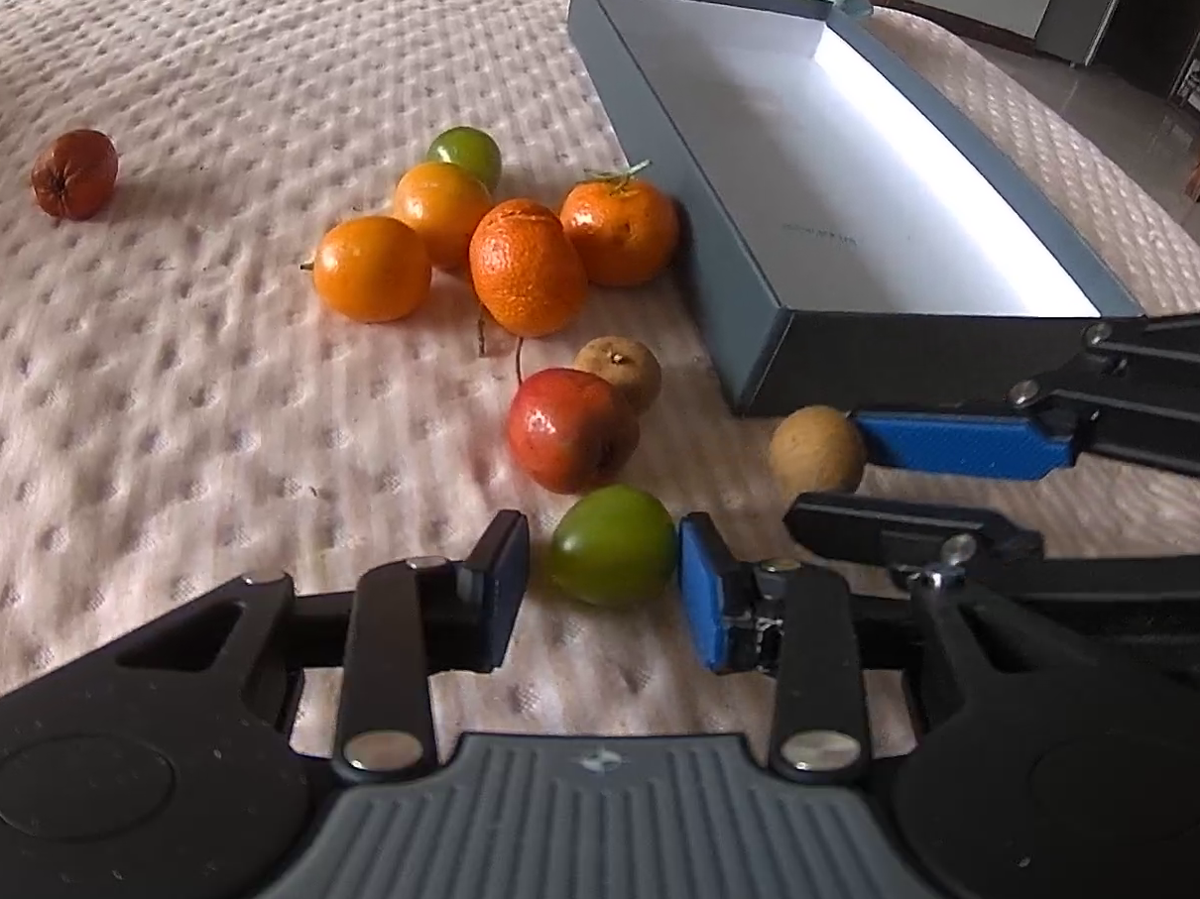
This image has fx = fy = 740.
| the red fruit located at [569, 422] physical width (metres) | 0.030 |
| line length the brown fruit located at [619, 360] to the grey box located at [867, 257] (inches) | 5.6 |
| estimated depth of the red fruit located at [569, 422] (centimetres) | 16.7 |
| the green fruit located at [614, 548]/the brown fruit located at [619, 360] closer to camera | green fruit |
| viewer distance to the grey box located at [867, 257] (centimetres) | 28.1 |
